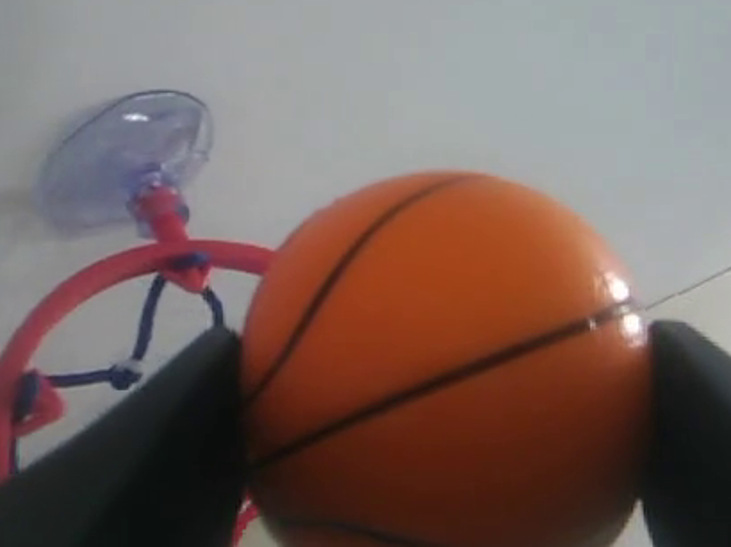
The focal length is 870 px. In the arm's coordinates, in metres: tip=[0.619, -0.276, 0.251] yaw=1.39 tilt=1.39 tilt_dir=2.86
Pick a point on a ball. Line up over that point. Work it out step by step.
Ball: at (446, 396)
Where the gripper would land: (454, 427)
Error right in the picture ≈ -0.010 m
Error up in the picture ≈ -0.012 m, after correcting for the viewing angle (in raw pixels, the point is above the landing spot)
Picture right, in the arm's axes = (cos(yaw), sin(yaw)) = (cos(1.39), sin(1.39)) = (0.180, 0.984)
Picture up, in the arm's axes = (-sin(yaw), cos(yaw)) = (-0.984, 0.180)
Move = error right × picture right + error up × picture up = -0.010 × (0.180, 0.984) + (-0.012) × (-0.984, 0.180) = (0.010, -0.012) m
New position = tip + move = (0.619, -0.276) + (0.010, -0.012) = (0.629, -0.288) m
Length of the move = √(0.010² + (-0.012)²) = 0.016 m
Already lined up (within 0.02 m)? 0.016 < 0.02, so yes
